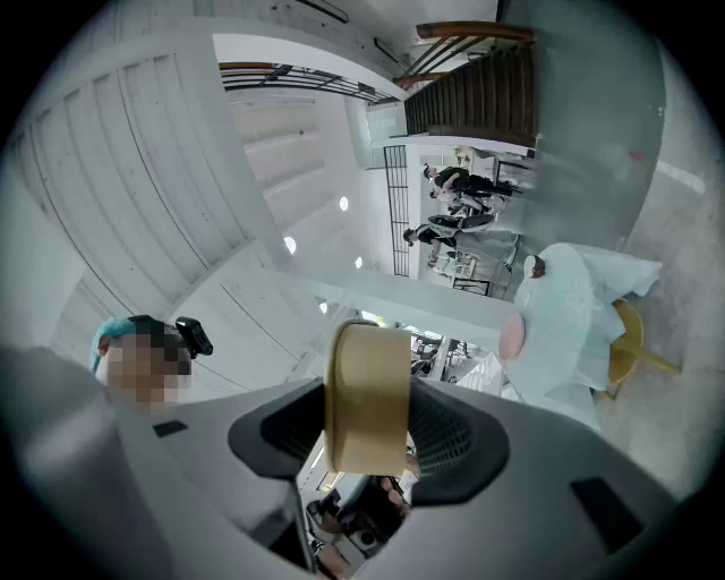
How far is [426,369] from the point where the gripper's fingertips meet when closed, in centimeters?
179.6

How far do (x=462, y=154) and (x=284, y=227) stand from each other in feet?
14.659

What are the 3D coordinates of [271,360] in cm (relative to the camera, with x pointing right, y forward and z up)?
(-125.5, 202.8, -89.4)

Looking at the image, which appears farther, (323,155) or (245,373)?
(323,155)

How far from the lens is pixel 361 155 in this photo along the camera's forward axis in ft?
14.846

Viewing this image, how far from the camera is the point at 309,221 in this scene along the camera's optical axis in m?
5.066

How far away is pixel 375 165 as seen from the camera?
4664mm

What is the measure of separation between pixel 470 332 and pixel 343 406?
1.067m

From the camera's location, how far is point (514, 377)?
56.1 cm

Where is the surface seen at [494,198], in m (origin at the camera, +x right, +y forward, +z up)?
(2.428, 2.527, 1.792)

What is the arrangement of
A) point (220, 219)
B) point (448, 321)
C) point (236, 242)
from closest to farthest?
point (448, 321) < point (220, 219) < point (236, 242)

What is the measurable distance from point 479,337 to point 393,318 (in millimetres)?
577

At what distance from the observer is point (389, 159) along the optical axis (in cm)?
437.7

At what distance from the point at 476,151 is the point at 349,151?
429.3 centimetres

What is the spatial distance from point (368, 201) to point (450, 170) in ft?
12.885

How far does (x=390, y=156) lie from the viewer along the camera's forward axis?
14.163 feet

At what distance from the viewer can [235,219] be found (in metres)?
1.269

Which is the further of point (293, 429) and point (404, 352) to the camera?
point (404, 352)

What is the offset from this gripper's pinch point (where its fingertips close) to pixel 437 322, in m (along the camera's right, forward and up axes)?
(0.453, 0.897, -0.124)

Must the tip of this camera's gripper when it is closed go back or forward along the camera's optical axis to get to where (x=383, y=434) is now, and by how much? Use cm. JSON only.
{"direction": "back", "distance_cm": 2.1}

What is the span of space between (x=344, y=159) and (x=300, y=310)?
16.838 ft

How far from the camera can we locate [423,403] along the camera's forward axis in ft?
0.272

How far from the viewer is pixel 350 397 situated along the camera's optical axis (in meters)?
0.092

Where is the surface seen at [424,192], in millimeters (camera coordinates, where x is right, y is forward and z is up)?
(1818, 4695, 3157)

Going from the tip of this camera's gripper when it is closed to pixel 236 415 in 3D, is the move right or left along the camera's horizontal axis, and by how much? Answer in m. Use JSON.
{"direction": "left", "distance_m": 0.045}

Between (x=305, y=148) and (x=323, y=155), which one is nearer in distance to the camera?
(x=305, y=148)

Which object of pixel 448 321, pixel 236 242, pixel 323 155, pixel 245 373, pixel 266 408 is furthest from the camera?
pixel 323 155
